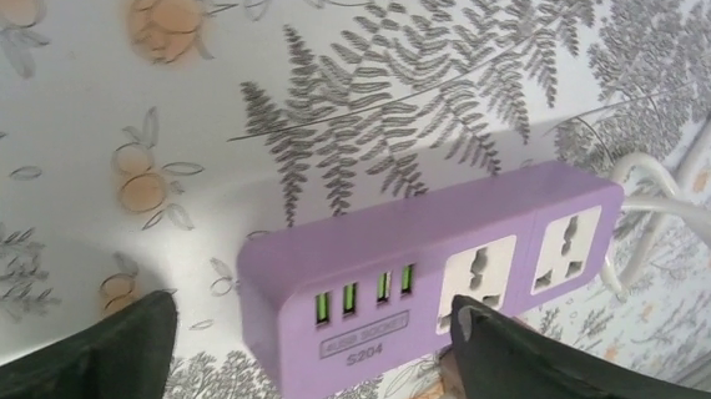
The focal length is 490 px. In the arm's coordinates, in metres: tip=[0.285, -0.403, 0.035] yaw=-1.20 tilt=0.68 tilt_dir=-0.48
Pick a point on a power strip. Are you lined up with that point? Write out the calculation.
Power strip: pixel (346, 296)
Spot straight below the gripper: (311, 303)
Offset right in the picture ≈ 0.009 m
Offset up in the picture ≈ 0.003 m
Picture right, in the arm's axes = (cos(yaw), sin(yaw)) = (cos(-1.20), sin(-1.20)) = (0.362, -0.932)
Picture up, in the arm's axes = (-sin(yaw), cos(yaw)) = (0.932, 0.362)
Move = offset right × picture right + offset up × picture up = 0.009 × (0.362, -0.932) + 0.003 × (0.932, 0.362) = (0.006, -0.007) m
New position = tip + move = (0.285, -0.403) + (0.006, -0.007) = (0.291, -0.410) m
Distance to move = √(0.006² + (-0.007)²) = 0.009 m
Lined up (within 0.02 m)? 0.009 < 0.02, so yes
